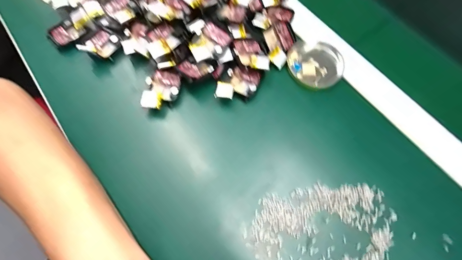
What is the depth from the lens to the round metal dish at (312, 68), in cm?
33.4
